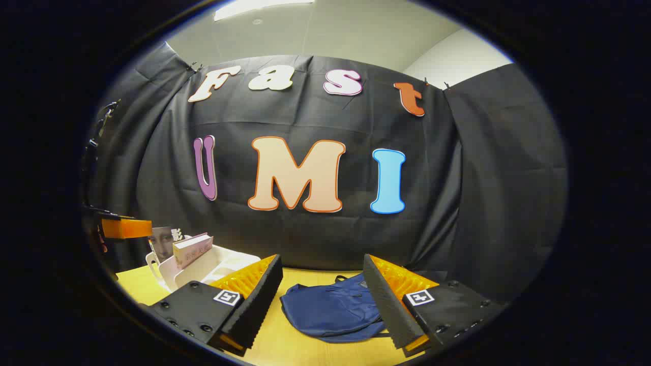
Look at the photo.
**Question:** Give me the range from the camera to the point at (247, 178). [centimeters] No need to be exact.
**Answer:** 59 cm

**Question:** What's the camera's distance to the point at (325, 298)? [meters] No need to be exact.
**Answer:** 0.36 m

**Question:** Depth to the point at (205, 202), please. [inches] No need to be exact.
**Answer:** 23 in

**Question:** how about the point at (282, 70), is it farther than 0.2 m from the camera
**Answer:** yes

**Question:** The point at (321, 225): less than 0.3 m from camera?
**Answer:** no

